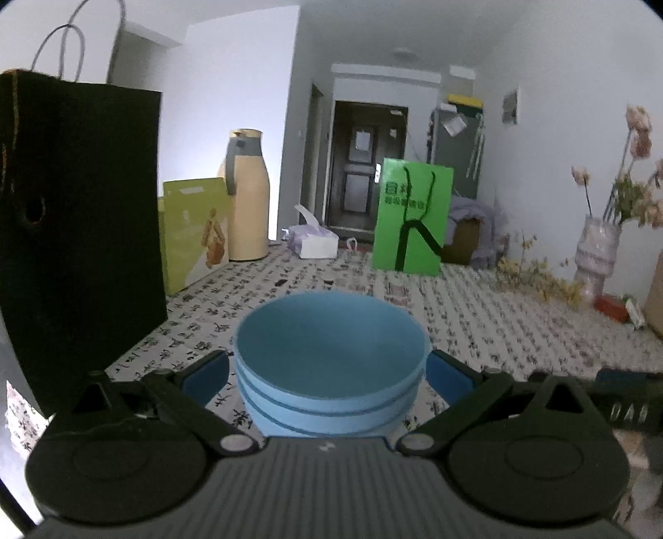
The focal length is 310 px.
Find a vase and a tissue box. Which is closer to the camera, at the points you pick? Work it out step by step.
Vase: pixel (590, 261), depth ≈ 63.5 cm
Tissue box: pixel (311, 240), depth ≈ 78.4 cm
Compare the depths: 63.5 < 78.4
Answer: vase
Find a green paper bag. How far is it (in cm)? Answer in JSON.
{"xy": [415, 191], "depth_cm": 71.1}
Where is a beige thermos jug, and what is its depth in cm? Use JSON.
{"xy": [243, 169], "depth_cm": 66.8}
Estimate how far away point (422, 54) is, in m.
3.231
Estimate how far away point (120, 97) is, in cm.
25.5
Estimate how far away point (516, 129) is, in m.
1.970
